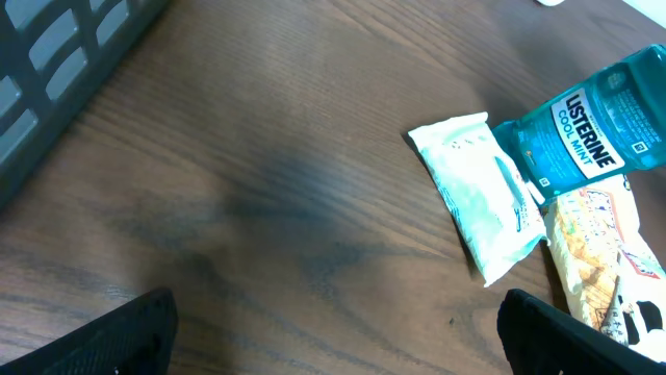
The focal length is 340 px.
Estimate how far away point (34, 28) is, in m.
0.12
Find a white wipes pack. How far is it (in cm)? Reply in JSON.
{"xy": [475, 173], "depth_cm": 24.1}
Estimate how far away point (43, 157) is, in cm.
16.6
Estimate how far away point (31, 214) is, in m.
0.16
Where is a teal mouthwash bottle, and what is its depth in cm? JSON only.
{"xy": [590, 135], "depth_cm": 22.2}
